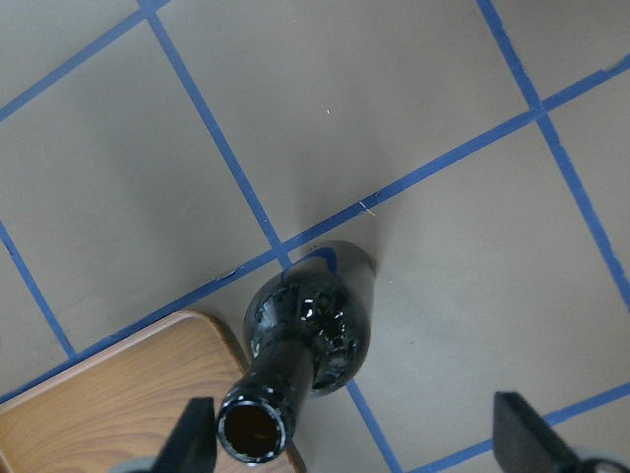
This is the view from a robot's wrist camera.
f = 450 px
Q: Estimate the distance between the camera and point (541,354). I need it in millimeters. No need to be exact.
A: 386 mm.
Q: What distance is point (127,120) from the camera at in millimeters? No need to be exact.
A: 415 mm.
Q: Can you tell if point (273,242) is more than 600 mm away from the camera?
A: No.
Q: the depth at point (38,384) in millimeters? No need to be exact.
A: 467 mm.
